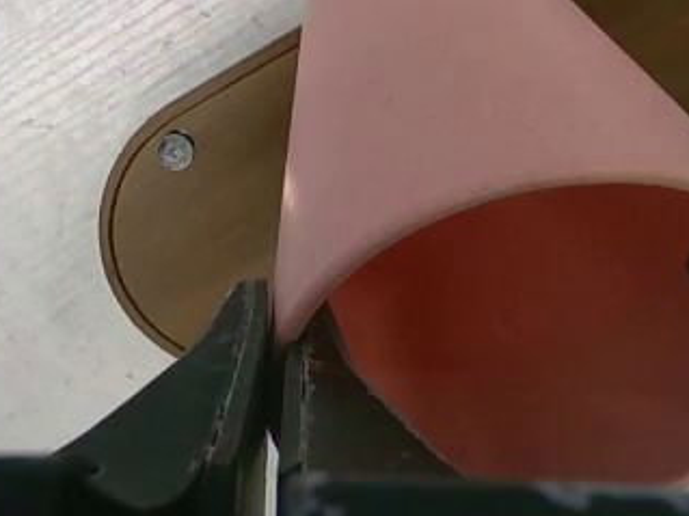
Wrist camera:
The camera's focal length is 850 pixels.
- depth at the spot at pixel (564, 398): 6.8 in
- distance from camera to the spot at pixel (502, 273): 7.7 in
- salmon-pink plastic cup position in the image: (489, 141)
